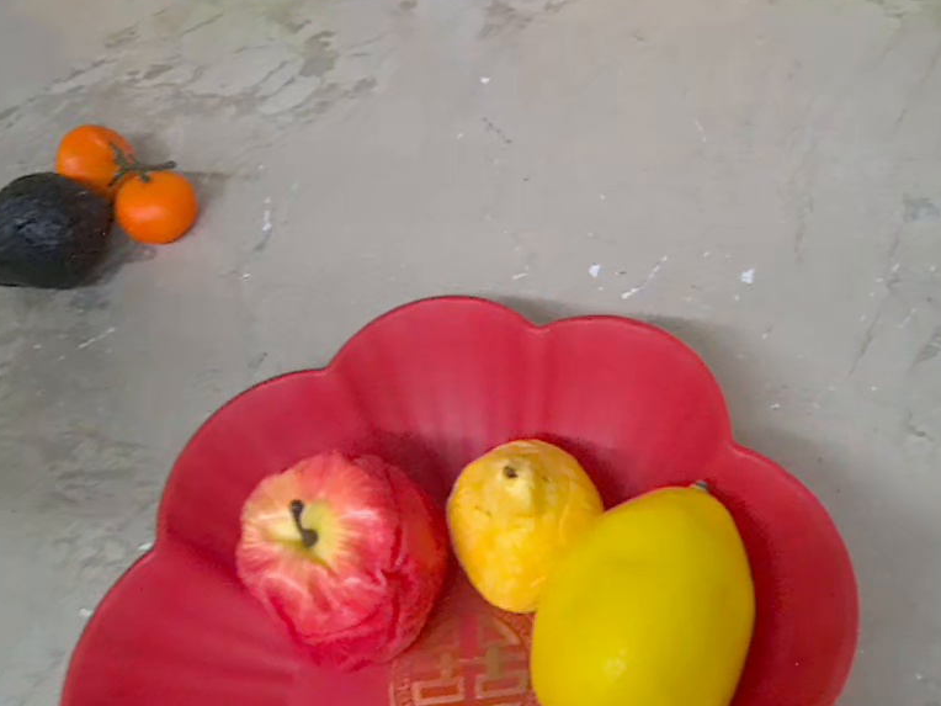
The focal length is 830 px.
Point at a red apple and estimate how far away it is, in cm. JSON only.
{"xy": [340, 557], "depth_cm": 27.0}
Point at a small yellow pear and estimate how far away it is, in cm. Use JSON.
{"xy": [521, 520], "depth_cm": 28.1}
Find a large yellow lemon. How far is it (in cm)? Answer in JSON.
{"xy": [644, 628], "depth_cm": 23.9}
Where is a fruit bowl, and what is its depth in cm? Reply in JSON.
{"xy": [198, 656], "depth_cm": 30.3}
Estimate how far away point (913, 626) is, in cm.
28.5
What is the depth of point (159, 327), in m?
0.441
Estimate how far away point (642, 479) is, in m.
0.316
